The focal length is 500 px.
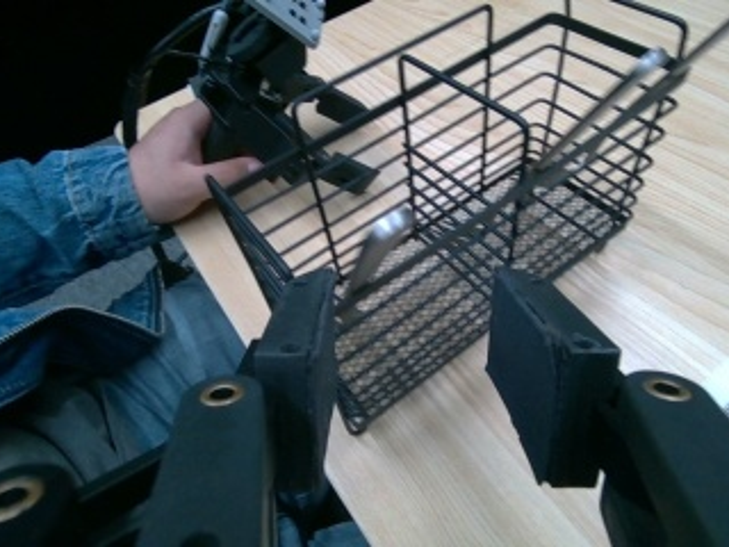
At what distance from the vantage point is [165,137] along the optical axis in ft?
1.148

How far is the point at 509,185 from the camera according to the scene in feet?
1.164

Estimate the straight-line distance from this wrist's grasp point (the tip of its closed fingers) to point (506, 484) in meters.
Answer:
0.171

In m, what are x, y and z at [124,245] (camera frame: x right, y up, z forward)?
(-0.177, 0.021, 0.366)

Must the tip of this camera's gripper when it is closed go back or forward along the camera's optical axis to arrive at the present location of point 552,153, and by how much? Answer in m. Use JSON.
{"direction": "forward", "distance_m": 0.058}

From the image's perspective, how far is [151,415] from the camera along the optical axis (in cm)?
35.5

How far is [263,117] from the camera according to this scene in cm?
31.3

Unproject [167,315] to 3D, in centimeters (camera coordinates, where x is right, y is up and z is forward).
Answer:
(-15.6, -3.3, 39.5)

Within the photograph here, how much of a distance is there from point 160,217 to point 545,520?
0.308 metres

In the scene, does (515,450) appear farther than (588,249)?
No

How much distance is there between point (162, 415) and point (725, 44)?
553 mm

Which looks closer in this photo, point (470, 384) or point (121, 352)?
point (470, 384)

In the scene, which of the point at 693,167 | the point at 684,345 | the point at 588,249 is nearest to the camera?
the point at 684,345

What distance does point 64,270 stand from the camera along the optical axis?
363 millimetres

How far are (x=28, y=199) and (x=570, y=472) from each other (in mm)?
375

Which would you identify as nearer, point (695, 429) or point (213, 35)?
point (695, 429)

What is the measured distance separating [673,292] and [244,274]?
10.66 inches

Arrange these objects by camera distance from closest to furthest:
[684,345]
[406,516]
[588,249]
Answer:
[406,516] < [684,345] < [588,249]

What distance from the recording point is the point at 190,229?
374 millimetres

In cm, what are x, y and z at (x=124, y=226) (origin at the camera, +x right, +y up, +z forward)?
(-17.2, 3.4, 35.6)

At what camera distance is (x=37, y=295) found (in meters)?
0.371

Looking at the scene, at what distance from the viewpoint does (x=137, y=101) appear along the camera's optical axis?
1.181ft

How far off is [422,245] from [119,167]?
8.65 inches

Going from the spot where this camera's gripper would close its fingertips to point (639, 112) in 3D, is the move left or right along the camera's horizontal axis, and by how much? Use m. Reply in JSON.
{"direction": "right", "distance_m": 0.104}

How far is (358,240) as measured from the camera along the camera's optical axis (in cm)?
34.8

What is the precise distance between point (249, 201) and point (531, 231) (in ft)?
0.690

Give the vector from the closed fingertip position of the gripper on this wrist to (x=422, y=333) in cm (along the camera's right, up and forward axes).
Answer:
(2.4, -2.9, 18.3)
